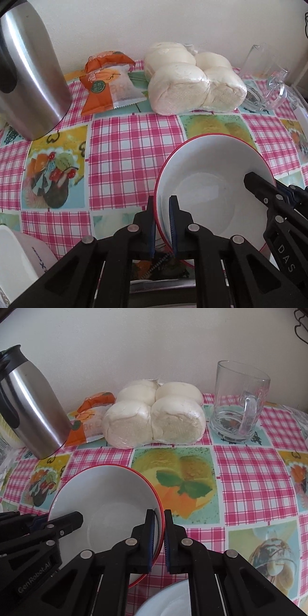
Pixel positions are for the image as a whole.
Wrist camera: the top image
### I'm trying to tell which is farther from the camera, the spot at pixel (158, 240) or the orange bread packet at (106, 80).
The orange bread packet at (106, 80)

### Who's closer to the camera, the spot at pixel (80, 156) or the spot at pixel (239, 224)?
The spot at pixel (239, 224)

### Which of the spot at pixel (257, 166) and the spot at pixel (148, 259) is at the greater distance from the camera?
The spot at pixel (257, 166)

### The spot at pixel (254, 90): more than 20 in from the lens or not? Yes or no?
No

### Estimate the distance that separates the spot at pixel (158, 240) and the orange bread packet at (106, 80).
8.1 in

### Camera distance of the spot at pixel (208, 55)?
6.9 in

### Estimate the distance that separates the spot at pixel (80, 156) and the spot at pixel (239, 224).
8.0 in

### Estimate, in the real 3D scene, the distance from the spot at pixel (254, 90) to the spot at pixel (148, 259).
10.8 in

